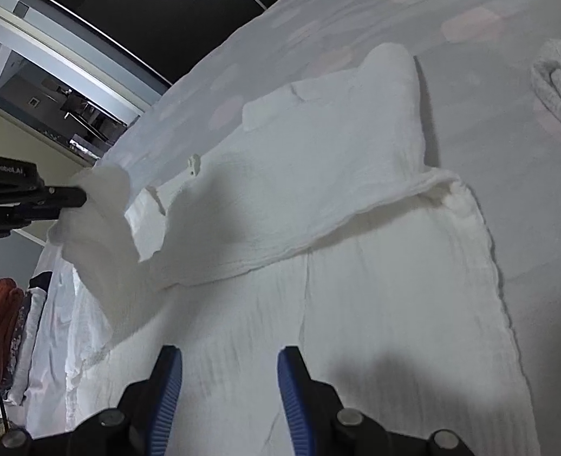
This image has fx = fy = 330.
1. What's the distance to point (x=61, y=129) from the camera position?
The picture puts point (x=61, y=129) at a depth of 390.8 cm.
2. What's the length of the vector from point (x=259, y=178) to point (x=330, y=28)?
Between point (x=259, y=178) and point (x=330, y=28), the distance is 28.7 cm.
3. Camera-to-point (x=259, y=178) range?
Point (x=259, y=178) has a depth from the camera of 29.2 cm.
